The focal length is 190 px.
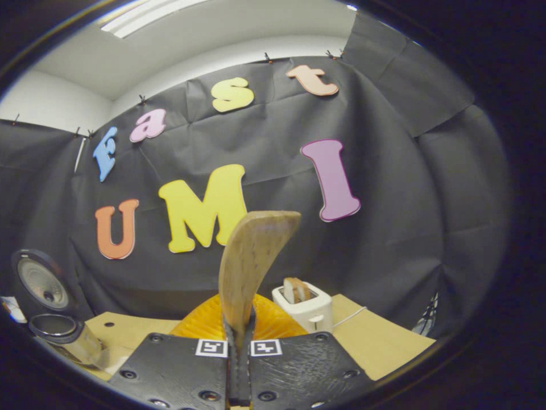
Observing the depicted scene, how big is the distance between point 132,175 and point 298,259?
32.83 inches

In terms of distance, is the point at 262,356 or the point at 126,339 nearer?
the point at 262,356

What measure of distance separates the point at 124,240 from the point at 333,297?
91.7cm

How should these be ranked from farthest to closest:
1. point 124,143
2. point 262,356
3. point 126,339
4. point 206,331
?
1. point 124,143
2. point 126,339
3. point 206,331
4. point 262,356

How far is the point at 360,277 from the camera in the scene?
23.82 inches

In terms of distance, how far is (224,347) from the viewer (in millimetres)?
57

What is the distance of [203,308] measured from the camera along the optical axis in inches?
3.78

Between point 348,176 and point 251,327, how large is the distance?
0.644m

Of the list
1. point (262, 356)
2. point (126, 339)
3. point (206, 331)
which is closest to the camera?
point (262, 356)

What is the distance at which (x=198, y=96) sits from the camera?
78.8 centimetres

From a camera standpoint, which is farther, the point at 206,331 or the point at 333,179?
the point at 333,179

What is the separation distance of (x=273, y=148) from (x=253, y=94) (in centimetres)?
39.3

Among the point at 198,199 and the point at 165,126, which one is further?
the point at 165,126

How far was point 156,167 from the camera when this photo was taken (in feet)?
2.266

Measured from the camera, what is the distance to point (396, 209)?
0.599 m

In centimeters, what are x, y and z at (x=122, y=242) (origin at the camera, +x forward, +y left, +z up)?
(60.8, 65.0, -17.7)

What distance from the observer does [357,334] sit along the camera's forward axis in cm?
36.5

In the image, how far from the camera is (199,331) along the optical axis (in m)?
0.071

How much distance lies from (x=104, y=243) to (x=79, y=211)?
318 millimetres

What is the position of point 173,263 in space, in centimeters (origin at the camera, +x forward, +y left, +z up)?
(59.4, 36.6, -24.7)

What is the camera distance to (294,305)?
41.9 centimetres

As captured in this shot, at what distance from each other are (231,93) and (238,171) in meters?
0.524

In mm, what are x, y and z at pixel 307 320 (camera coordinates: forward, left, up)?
(359, -98, -299)
